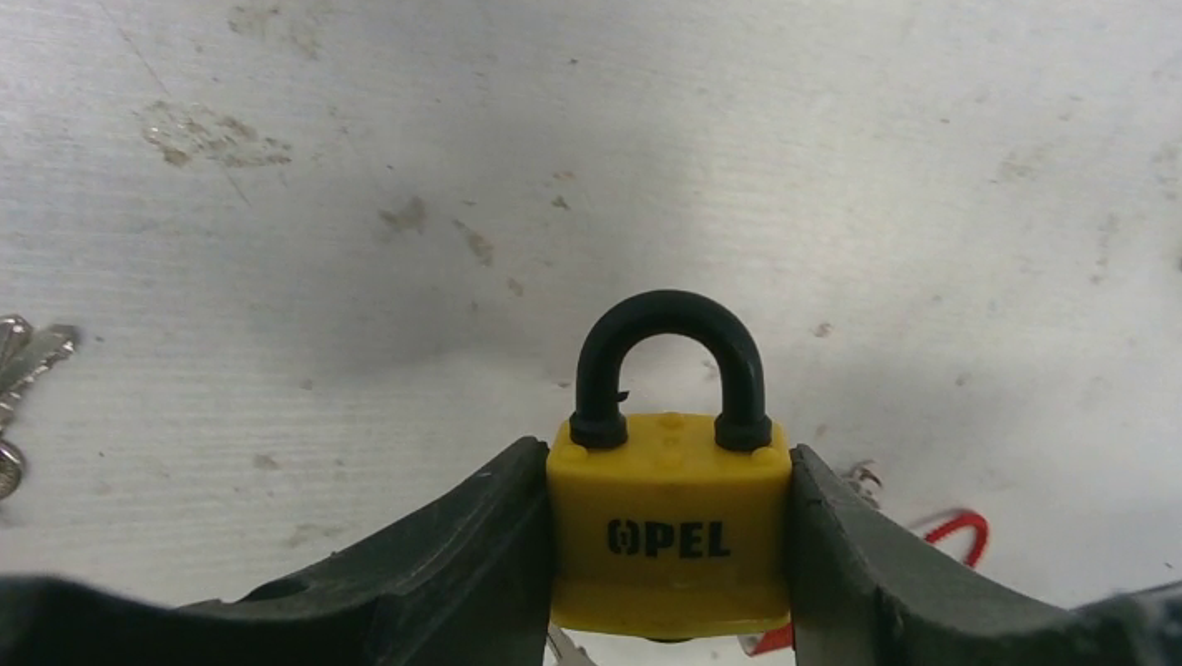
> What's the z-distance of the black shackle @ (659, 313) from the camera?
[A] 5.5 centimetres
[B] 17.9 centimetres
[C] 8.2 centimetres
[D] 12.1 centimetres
D
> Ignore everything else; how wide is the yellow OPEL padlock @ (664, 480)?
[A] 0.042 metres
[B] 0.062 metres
A
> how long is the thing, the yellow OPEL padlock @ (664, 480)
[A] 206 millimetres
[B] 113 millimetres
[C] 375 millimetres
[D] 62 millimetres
D
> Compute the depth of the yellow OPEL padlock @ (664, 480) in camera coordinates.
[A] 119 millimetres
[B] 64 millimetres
A
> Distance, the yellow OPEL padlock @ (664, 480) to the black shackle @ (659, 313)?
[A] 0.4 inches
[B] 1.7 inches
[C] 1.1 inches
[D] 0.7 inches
C
